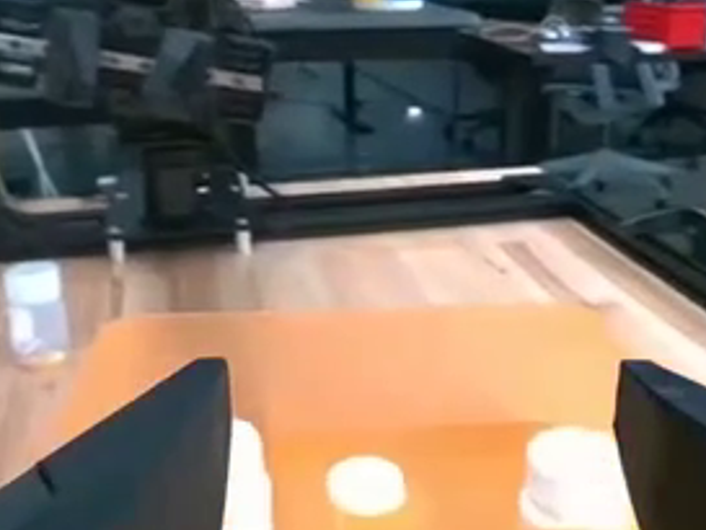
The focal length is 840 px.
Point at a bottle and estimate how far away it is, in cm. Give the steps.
Location: (40, 339)
Edges: (31, 262), (41, 364)
Size in the image = √((41 − 31)² + (364 − 262)²) = 102 px
Real size ≈ 6.7 cm
Distance from the camera = focal length × real size / size in the image = 840 × 6.7 / 102 = 55.2 cm
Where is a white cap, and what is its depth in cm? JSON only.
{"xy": [34, 275], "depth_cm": 52.9}
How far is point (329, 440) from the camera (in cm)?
44.5
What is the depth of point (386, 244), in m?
0.74
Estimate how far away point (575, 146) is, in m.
3.55
